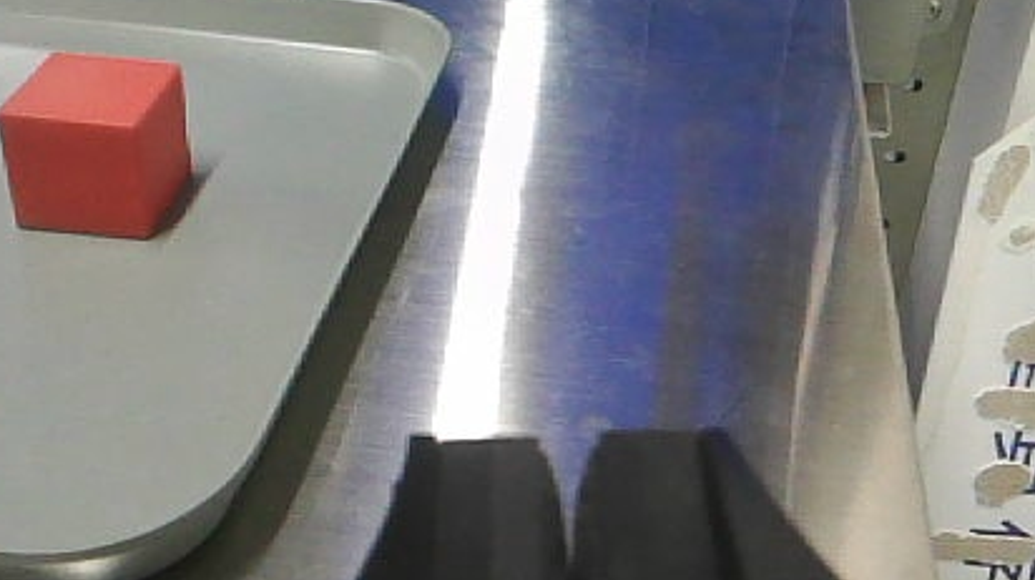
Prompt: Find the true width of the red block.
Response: Around 0.047m, I'd say.

